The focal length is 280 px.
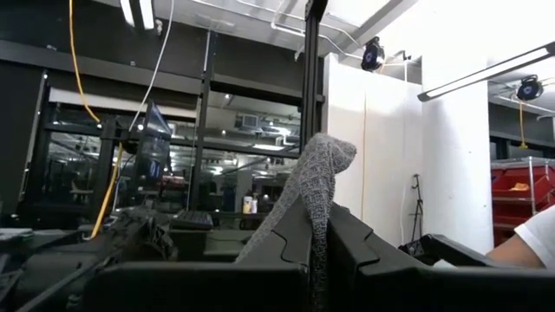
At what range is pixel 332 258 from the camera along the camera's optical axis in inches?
3.03

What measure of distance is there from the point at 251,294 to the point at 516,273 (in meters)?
0.032

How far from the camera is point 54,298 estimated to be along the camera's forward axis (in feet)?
0.737

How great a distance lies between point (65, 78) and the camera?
320.1 centimetres

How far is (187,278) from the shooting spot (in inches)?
1.38

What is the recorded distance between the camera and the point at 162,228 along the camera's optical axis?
484 mm

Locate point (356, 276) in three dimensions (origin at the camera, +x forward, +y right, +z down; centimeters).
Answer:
(5.9, 1.6, 2.5)

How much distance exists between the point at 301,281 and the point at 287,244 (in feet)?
0.102

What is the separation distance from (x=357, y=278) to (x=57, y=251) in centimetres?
30.4

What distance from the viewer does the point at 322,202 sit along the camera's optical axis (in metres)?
0.088

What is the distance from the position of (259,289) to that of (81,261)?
0.284 meters

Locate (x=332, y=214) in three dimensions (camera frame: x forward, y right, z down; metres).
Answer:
(0.084, 0.016, 0.017)

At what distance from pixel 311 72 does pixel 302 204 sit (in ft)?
2.656

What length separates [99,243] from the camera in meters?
0.295

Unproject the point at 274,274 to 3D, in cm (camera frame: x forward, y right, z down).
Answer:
(3.4, -0.1, 1.4)

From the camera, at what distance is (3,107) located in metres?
2.869

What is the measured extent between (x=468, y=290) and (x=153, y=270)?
0.039 meters

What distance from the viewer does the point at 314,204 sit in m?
0.089
